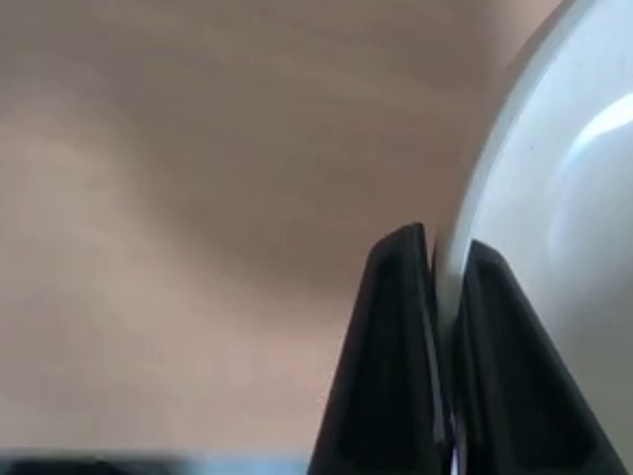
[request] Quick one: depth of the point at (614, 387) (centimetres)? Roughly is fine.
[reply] Around 15 cm
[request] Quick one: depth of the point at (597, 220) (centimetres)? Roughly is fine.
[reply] Around 15 cm
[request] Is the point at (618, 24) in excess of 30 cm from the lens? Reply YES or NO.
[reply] NO
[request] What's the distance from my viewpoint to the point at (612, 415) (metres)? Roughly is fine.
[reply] Around 0.15 m
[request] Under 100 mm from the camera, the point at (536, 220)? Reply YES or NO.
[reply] NO
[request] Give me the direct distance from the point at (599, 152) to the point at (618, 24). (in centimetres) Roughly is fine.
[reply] Around 3 cm
